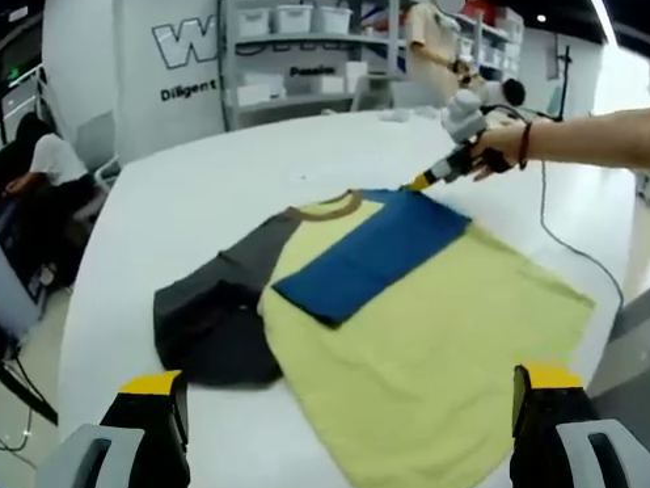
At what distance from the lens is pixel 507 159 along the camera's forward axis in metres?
0.353

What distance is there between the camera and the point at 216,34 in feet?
6.113

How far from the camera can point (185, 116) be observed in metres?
2.141

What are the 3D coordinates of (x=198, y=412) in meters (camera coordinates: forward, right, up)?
(0.194, -0.115, -0.146)

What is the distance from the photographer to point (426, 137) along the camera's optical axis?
84.5cm

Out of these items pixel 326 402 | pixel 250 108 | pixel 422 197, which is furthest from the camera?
pixel 250 108

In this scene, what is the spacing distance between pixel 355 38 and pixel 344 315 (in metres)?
2.468

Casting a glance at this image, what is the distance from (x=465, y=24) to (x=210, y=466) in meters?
4.193

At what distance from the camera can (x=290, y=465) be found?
0.162 m

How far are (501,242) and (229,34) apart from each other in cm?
208.6

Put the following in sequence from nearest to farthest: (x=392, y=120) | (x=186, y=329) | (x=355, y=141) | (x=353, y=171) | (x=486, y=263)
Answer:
1. (x=186, y=329)
2. (x=486, y=263)
3. (x=353, y=171)
4. (x=355, y=141)
5. (x=392, y=120)

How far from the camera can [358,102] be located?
1855mm

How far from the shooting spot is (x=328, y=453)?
0.169 m

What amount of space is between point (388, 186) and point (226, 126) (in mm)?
2390

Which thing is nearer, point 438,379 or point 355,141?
point 438,379

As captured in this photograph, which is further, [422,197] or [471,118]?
[422,197]

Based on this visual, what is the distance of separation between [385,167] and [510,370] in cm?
50.4

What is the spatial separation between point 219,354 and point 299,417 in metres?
0.096

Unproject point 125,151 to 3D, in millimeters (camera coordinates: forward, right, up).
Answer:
(1950, -1836, 827)

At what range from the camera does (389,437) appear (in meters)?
0.175

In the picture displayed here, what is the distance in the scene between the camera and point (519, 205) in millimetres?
464

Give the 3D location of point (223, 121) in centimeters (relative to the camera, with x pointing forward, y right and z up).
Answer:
(235.2, -98.6, 115.7)

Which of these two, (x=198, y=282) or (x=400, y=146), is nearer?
(x=198, y=282)
